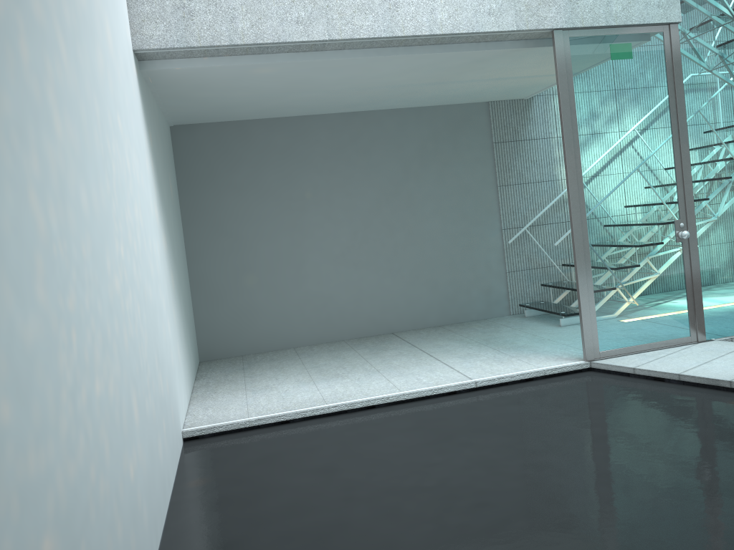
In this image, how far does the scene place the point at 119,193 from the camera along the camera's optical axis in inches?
92.6

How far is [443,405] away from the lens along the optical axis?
11.7 ft

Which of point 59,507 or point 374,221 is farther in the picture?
point 374,221

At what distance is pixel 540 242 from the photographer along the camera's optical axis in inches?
236

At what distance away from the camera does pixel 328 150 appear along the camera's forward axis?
5.57m

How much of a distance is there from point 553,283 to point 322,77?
296 cm

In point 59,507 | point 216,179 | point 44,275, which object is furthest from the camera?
point 216,179

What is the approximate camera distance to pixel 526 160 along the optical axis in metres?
5.96

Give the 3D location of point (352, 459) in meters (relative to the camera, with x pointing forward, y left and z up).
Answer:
(2.90, 0.07, -0.94)

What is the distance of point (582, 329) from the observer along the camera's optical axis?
3.94 metres

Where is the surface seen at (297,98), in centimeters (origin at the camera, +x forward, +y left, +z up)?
(479, 52, 117)

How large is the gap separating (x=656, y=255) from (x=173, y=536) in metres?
3.23

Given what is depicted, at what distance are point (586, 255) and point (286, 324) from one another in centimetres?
268

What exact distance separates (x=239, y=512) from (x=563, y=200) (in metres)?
4.55

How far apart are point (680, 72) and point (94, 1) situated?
3.45 m

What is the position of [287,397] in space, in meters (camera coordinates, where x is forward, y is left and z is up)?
(3.91, 0.49, -0.89)

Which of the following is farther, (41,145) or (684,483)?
(684,483)

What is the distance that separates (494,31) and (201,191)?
2796mm

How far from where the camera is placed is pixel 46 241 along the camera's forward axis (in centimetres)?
134

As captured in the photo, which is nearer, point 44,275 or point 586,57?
point 44,275

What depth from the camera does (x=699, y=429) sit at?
2794 millimetres

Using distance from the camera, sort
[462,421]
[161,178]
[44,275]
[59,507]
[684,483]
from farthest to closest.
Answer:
[161,178]
[462,421]
[684,483]
[44,275]
[59,507]

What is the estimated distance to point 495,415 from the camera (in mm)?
3290
